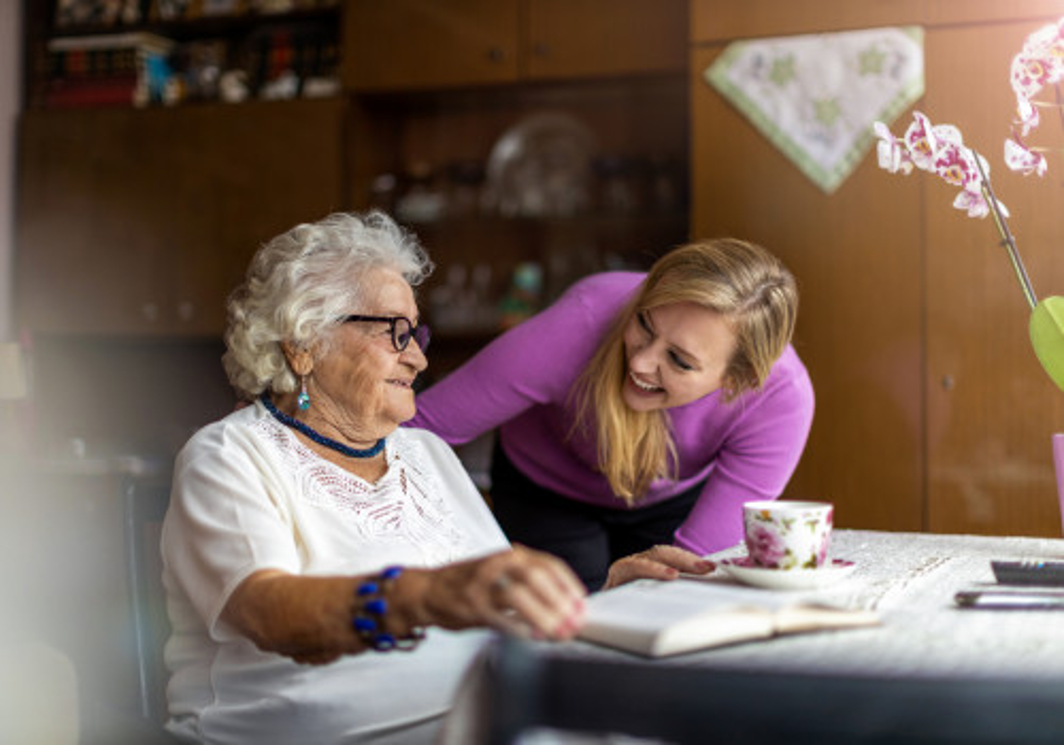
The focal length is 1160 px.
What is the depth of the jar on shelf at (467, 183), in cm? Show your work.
Edge pixels: (465, 159), (465, 214)
Physical size ≈ 18.9 cm
Size in the image = 214 − 159 = 55 px
Distance from the camera = focal length × physical size / size in the image = 1160 × 18.9 / 55 = 398.6 cm
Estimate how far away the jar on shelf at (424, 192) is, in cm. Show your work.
Edge pixels: (420, 160), (420, 223)
Physical size ≈ 22.0 cm
Size in the image = 223 − 160 = 63 px
Distance from the camera = focal length × physical size / size in the image = 1160 × 22.0 / 63 = 405.1 cm
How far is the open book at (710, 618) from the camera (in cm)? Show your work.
Edge pixels: (578, 632), (880, 618)
Physical size ≈ 23.7 cm
Size in the image = √((880 − 578)² + (632 − 618)²) = 302 px
Distance from the camera = focal length × physical size / size in the image = 1160 × 23.7 / 302 = 91.0 cm
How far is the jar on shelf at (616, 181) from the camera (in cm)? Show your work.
Edge pixels: (616, 156), (616, 214)
Physical size ≈ 19.4 cm
Size in the image = 214 − 156 = 58 px
Distance from the camera = focal length × physical size / size in the image = 1160 × 19.4 / 58 = 388.0 cm
